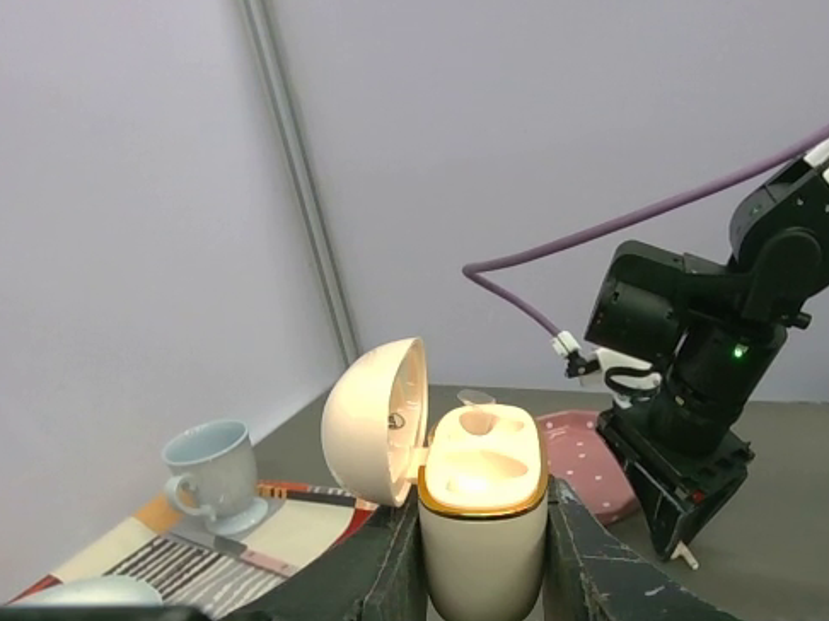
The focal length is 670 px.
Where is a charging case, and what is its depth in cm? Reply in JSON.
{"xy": [478, 475], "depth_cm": 11.7}
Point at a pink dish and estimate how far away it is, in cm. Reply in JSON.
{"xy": [580, 458], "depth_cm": 68.1}
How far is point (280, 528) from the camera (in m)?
0.667
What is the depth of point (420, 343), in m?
0.142
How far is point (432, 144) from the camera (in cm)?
83.1
